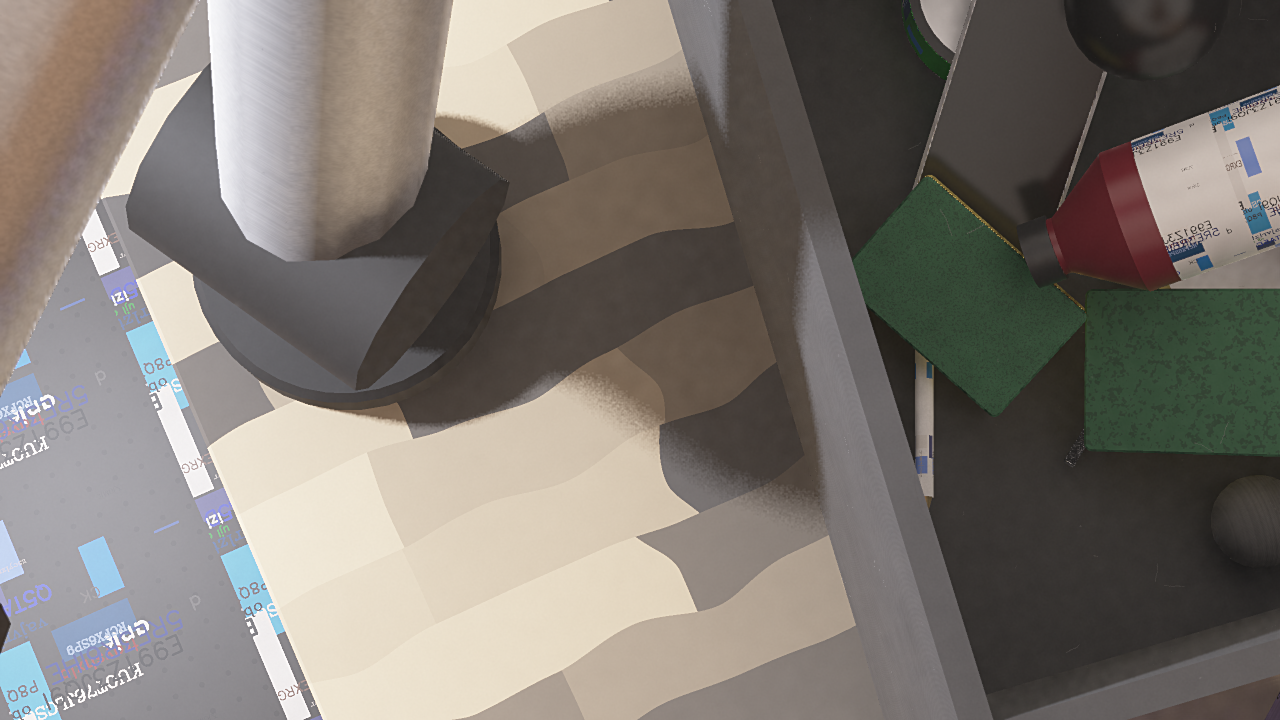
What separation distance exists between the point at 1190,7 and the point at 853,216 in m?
0.195

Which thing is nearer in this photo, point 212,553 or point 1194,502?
point 1194,502

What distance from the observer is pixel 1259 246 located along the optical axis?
96.9 centimetres

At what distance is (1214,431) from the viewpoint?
1013mm

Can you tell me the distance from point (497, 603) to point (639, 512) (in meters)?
0.079

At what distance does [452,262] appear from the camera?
3.122ft

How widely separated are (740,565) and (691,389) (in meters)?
0.086

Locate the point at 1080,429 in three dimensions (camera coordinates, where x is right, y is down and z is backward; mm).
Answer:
(208, 33, -1068)

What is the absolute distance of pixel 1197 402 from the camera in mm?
1016

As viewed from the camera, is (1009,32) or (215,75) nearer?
(215,75)

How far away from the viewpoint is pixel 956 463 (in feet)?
3.493

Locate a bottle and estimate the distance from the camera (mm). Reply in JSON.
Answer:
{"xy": [1169, 202], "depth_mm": 960}

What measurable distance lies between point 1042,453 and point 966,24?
0.669ft

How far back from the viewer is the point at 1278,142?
947 mm

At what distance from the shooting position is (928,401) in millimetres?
1047

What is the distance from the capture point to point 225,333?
1.035 meters

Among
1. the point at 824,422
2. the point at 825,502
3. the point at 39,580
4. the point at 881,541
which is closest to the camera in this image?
the point at 881,541

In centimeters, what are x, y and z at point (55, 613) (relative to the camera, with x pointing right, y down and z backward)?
(-45.5, 19.7, -176.1)
